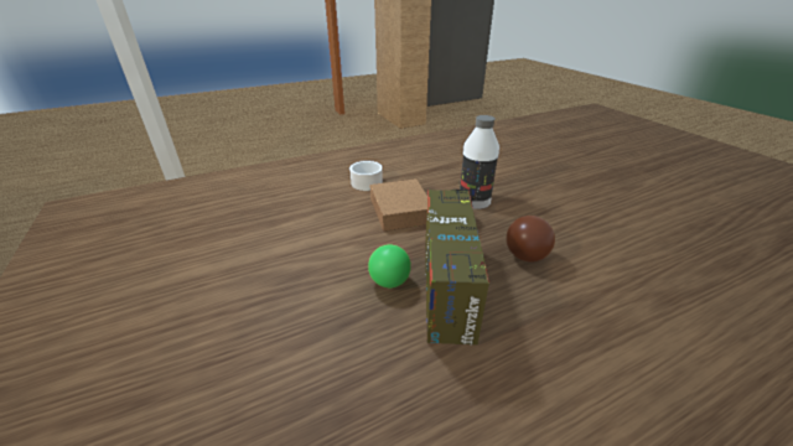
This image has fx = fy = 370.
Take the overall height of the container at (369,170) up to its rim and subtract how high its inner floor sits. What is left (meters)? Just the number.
0.032
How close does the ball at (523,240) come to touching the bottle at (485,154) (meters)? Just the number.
0.110
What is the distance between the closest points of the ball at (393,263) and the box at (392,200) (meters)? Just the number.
0.093
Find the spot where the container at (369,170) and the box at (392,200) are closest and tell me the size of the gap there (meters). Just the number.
0.035
